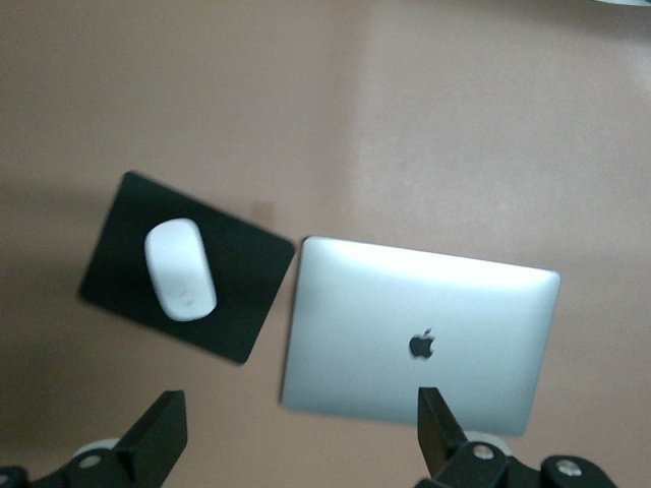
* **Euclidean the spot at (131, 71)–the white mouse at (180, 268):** 217 mm.
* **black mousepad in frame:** Yes.
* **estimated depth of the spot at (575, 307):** 470 mm.
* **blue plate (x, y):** Blue plate not visible.
